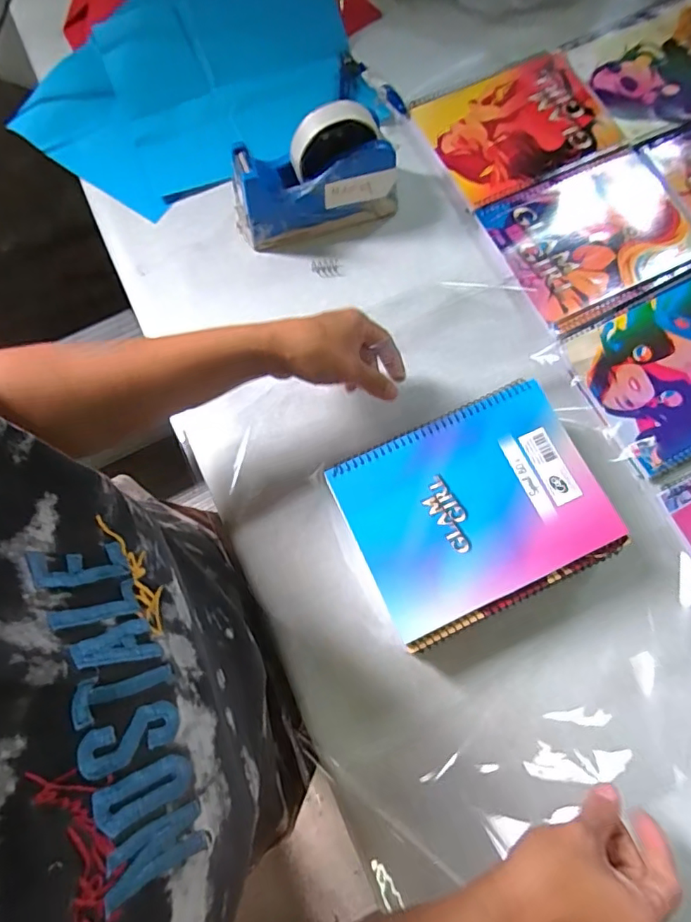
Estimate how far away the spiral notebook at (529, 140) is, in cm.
57.2
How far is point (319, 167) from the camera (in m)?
0.466
